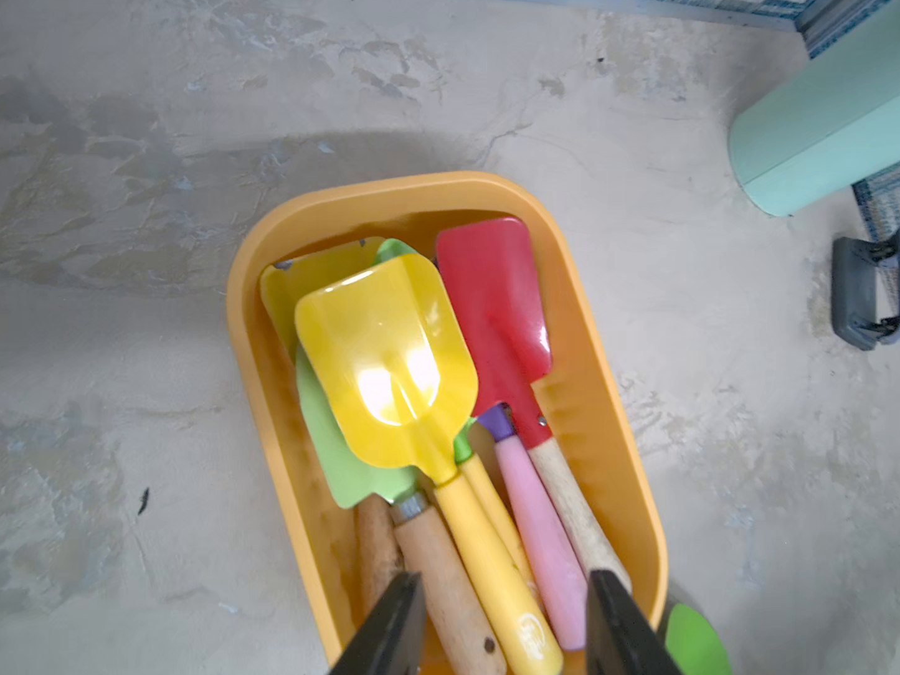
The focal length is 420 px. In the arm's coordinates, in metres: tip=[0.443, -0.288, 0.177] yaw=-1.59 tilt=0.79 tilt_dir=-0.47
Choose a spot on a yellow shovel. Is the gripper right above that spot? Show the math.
Yellow shovel: at (388, 354)
Spot straight below the gripper: (410, 524)
Offset right in the image ≈ -0.016 m
Offset up in the image ≈ 0.071 m
Image right, in the arm's axes = (cos(yaw), sin(yaw)) = (cos(-1.59), sin(-1.59)) = (-0.019, -1.000)
Image up, in the arm's axes = (-sin(yaw), cos(yaw)) = (1.000, -0.019)
Move = offset right · image right + offset up · image up = -0.016 · (-0.019, -1.000) + 0.071 · (1.000, -0.019) = (0.071, 0.015) m
New position = tip + move = (0.443, -0.288) + (0.071, 0.015) = (0.514, -0.273) m
Distance to move = √(0.071² + 0.015²) = 0.073 m
Lined up (within 0.02 m)? 0.073 ≥ 0.02, so no
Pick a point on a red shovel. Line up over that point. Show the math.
Red shovel: at (497, 295)
Spot straight below the gripper: (410, 524)
Offset right in the image ≈ 0.042 m
Offset up in the image ≈ 0.110 m
Image right, in the arm's axes = (cos(yaw), sin(yaw)) = (cos(-1.59), sin(-1.59)) = (-0.019, -1.000)
Image up, in the arm's axes = (-sin(yaw), cos(yaw)) = (1.000, -0.019)
Move = offset right · image right + offset up · image up = 0.042 · (-0.019, -1.000) + 0.110 · (1.000, -0.019) = (0.109, -0.044) m
New position = tip + move = (0.443, -0.288) + (0.109, -0.044) = (0.552, -0.332) m
Distance to move = √(0.109² + (-0.044)²) = 0.118 m
Lined up before the move (within 0.02 m)? 0.118 ≥ 0.02, so no
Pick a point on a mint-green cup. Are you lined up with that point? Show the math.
Mint-green cup: at (849, 114)
Spot straight below the gripper: (410, 524)
Offset right in the image ≈ 0.301 m
Offset up in the image ≈ 0.260 m
Image right, in the arm's axes = (cos(yaw), sin(yaw)) = (cos(-1.59), sin(-1.59)) = (-0.019, -1.000)
Image up, in the arm's axes = (-sin(yaw), cos(yaw)) = (1.000, -0.019)
Move = offset right · image right + offset up · image up = 0.301 · (-0.019, -1.000) + 0.260 · (1.000, -0.019) = (0.254, -0.306) m
New position = tip + move = (0.443, -0.288) + (0.254, -0.306) = (0.697, -0.594) m
Distance to move = √(0.254² + (-0.306)²) = 0.398 m
Lined up (within 0.02 m)? 0.398 ≥ 0.02, so no
